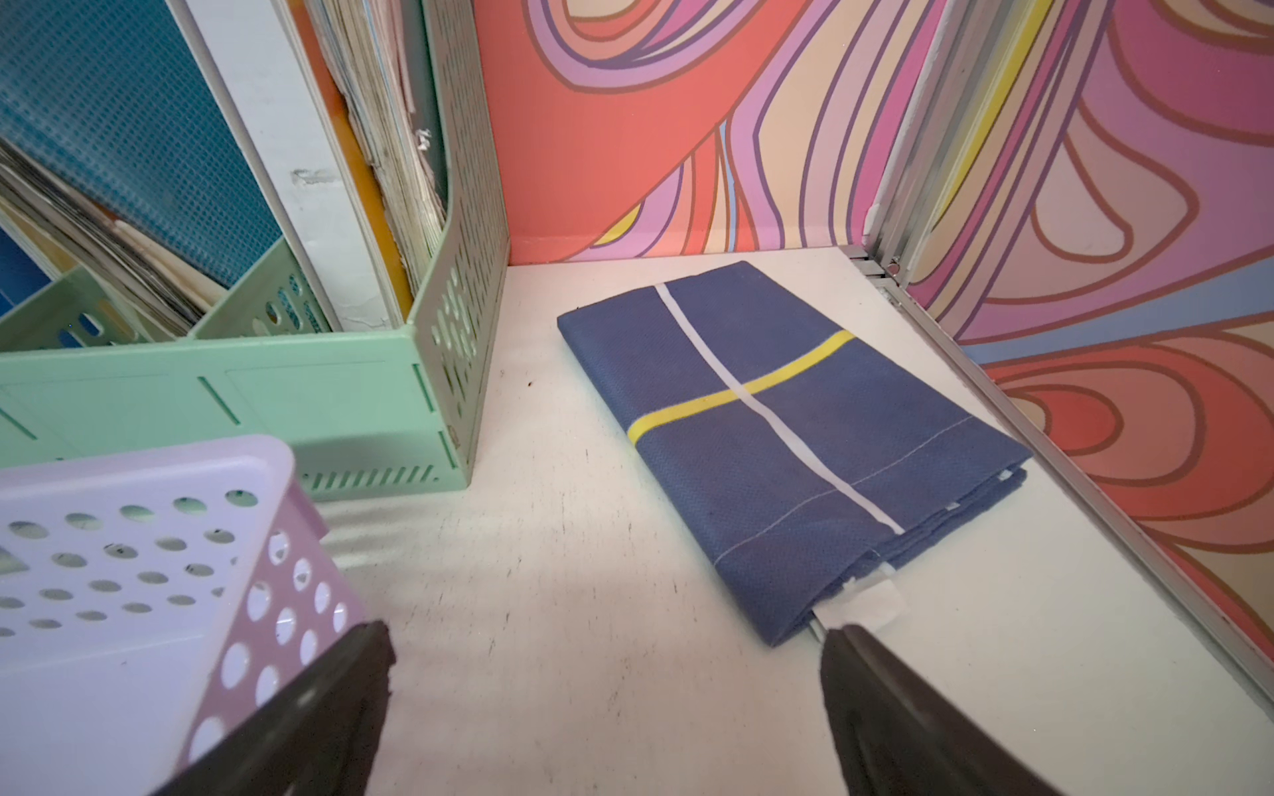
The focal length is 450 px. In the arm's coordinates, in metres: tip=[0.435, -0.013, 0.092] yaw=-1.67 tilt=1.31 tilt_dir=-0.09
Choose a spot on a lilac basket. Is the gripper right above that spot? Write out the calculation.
Lilac basket: pixel (137, 552)
Where the gripper would land: (621, 755)
Error right in the image ~ -0.172 m
Error up in the image ~ 0.043 m
Image right, in the arm's axes = (cos(yaw), sin(yaw)) = (cos(-1.67), sin(-1.67)) = (-0.099, -0.995)
Image up, in the arm's axes = (-sin(yaw), cos(yaw)) = (0.995, -0.099)
Move = error right * image right + error up * image up = -0.172 * (-0.099, -0.995) + 0.043 * (0.995, -0.099) = (0.060, 0.167) m
Target = tip + move = (0.435, -0.013) + (0.060, 0.167) = (0.495, 0.154) m
Distance to move = sqrt(0.060**2 + 0.167**2) = 0.177 m
Lined up (within 0.02 m)? 0.177 >= 0.02, so no
